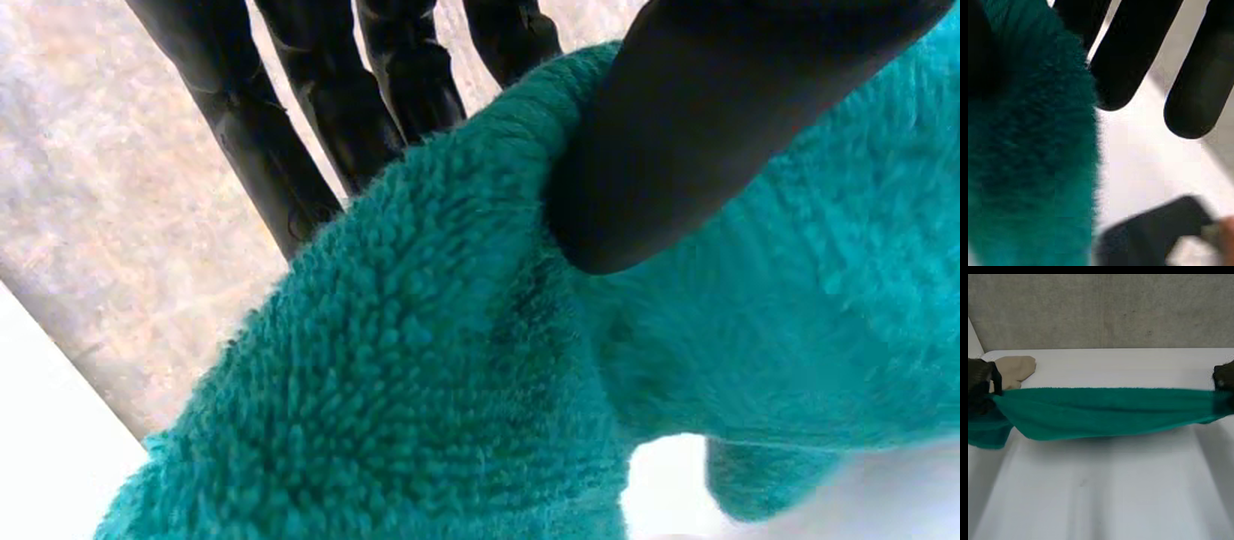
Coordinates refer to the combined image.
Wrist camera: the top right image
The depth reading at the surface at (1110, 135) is 51 centimetres.
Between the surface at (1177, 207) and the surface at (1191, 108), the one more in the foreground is the surface at (1191, 108).
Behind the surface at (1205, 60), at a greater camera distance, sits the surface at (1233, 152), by 57 centimetres.
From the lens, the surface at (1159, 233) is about 37 centimetres away.
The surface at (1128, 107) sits 59 centimetres from the camera.
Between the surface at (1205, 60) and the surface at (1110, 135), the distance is 38 centimetres.
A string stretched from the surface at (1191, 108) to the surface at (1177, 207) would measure 32 centimetres.
